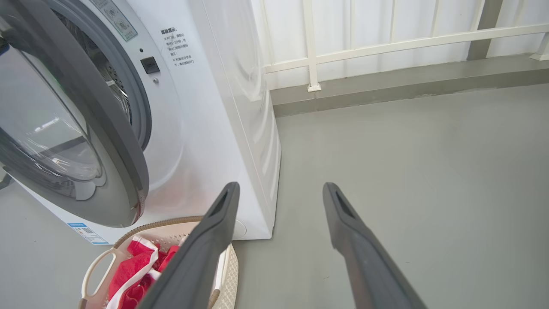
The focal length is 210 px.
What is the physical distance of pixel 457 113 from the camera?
0.915 metres

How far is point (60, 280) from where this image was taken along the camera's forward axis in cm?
64.6

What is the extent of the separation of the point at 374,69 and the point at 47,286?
180.8 centimetres

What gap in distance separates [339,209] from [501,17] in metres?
1.590

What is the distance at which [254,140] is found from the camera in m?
0.500

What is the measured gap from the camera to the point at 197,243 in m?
0.073

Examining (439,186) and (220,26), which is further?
(439,186)

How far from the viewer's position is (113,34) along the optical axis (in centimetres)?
30.4

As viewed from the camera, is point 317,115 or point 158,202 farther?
point 317,115

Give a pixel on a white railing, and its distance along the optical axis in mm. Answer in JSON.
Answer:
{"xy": [366, 51], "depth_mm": 1135}

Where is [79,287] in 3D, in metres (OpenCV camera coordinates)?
(-0.584, 0.349, 0.611)

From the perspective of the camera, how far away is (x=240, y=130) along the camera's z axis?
0.411 metres

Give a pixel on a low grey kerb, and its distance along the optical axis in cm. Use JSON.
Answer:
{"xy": [385, 81], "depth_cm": 116.4}

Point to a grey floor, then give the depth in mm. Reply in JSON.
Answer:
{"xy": [407, 171], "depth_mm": 712}

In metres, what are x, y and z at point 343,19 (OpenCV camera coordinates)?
(0.373, -0.807, 1.099)

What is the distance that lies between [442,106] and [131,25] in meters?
1.233

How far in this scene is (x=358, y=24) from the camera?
109.7 cm

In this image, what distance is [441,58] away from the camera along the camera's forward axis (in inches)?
47.64

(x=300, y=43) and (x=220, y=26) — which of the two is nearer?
(x=220, y=26)

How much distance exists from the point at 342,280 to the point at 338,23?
123.8 cm
